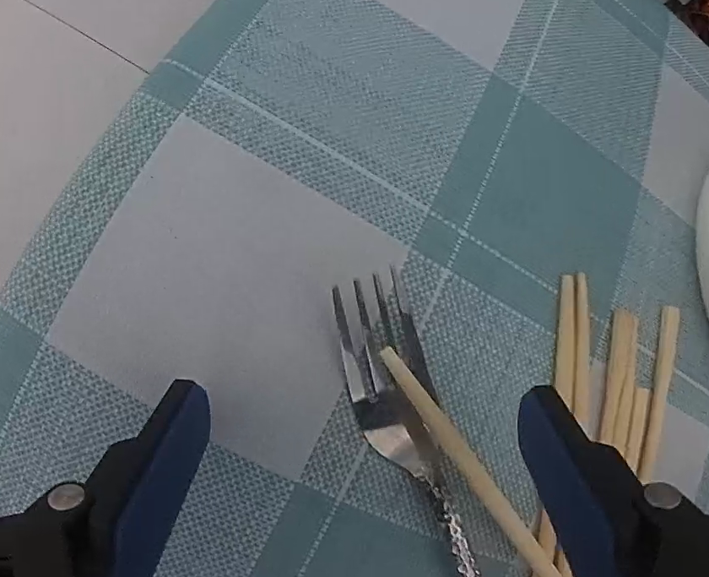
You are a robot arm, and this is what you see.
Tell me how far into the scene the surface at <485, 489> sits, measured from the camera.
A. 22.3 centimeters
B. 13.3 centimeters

B

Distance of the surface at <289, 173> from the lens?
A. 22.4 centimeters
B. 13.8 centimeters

B

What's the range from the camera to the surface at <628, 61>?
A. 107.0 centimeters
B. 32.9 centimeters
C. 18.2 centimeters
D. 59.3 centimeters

C

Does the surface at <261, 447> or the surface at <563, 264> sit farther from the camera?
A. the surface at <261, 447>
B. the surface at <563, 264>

B

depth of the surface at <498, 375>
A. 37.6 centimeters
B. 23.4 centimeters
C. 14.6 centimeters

C

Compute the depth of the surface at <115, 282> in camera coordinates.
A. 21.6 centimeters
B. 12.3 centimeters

B

